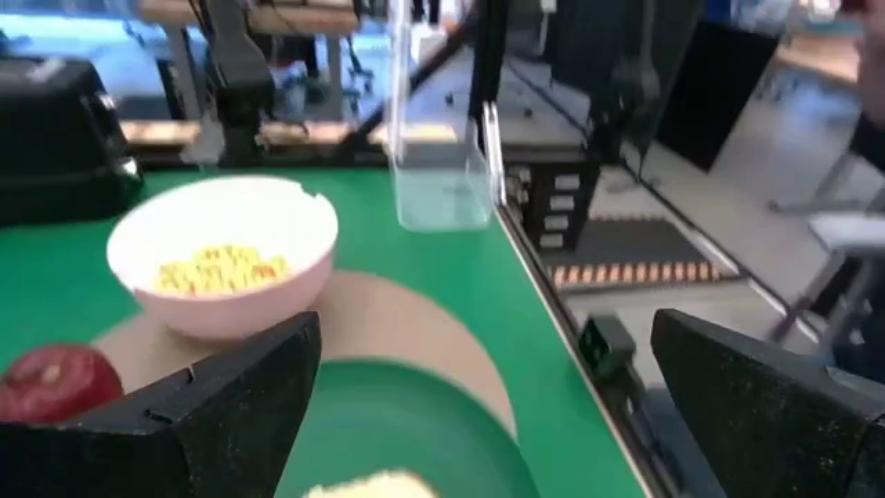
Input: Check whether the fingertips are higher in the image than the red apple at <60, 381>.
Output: yes
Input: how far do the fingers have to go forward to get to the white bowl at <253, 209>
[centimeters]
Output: 36.2 centimeters
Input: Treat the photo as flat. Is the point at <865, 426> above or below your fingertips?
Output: below
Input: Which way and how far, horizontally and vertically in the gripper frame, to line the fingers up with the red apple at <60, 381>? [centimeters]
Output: left 25.0 centimeters; down 11.2 centimeters
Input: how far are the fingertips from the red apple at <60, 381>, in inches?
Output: 12.0 inches
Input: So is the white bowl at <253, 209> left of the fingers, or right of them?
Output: left
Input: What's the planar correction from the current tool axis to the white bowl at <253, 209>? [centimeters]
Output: left 21.6 centimeters; down 6.2 centimeters
